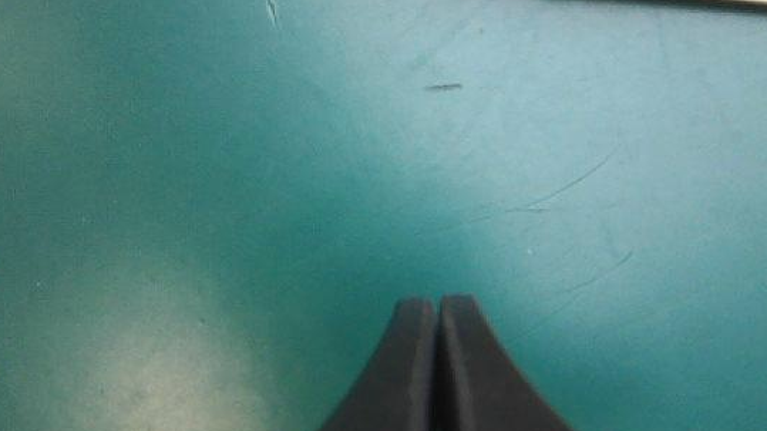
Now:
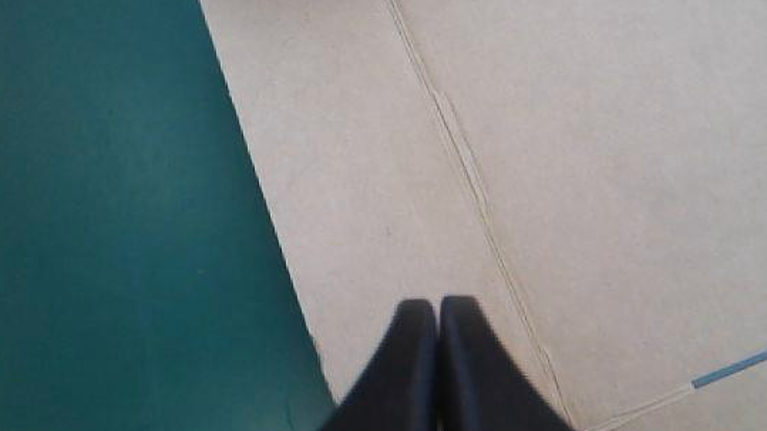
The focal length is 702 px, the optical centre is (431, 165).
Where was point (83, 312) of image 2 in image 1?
out of view
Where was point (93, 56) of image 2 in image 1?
out of view
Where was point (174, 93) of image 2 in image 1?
out of view
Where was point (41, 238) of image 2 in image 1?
out of view
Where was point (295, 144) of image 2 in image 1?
out of view
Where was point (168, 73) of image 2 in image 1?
out of view
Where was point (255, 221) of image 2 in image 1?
out of view
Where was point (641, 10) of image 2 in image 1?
out of view
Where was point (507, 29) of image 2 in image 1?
out of view
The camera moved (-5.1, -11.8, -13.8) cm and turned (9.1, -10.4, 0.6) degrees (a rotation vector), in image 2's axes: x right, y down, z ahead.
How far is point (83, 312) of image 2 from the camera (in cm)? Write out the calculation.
Same point in image 1: out of view, so can't triangulate
Depth: about 38.7 cm
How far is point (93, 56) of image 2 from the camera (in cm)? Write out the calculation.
Same point in image 1: out of view, so can't triangulate
Depth: about 42.6 cm
